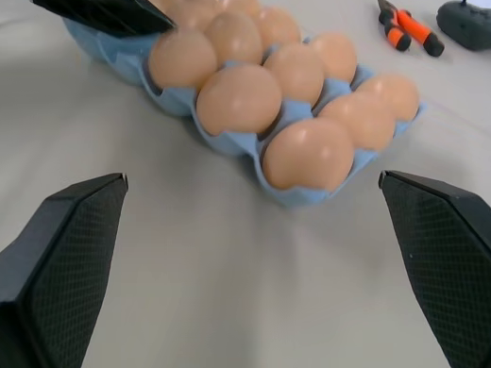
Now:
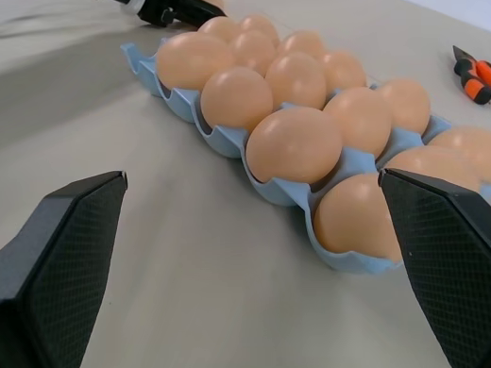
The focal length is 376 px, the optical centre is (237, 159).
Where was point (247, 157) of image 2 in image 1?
[198, 114]
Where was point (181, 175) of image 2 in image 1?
[137, 136]
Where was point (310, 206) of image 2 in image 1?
[258, 153]
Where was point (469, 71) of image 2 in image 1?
[391, 20]
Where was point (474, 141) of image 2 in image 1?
[392, 85]
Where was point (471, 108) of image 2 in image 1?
[393, 54]
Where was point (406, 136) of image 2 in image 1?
[337, 85]
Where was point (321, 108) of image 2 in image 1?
[261, 64]
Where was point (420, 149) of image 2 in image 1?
[349, 96]
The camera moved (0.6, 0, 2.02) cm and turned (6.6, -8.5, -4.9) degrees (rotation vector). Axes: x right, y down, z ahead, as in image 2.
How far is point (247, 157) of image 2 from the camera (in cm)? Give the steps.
Same point in image 1: (198, 114)
Lens distortion: small
Corrected for the turn = (198, 114) rotated by (-6.6, 8.5, 4.9) degrees = (256, 157)
Shift in x = 256 − 247 = 9 px, too small to triangulate
Depth by eye ≈ 19.1 cm
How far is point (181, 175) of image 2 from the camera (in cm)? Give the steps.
Same point in image 1: (137, 136)
Lens distortion: small
Corrected for the turn = (137, 136) rotated by (-6.6, 8.5, 4.9) degrees = (195, 174)
Shift in x = 195 − 181 = 14 px
Pixels from centre = 195 − 237 = -42 px
Depth = (focal length × move right − pixels from centre × move ahead) ÷ shift = (376 × 0.6 − (-42) × 2.02) ÷ 14 = (225.6 − (-84.84)) ÷ 14 = 310.44 ÷ 14 = 22.2 cm
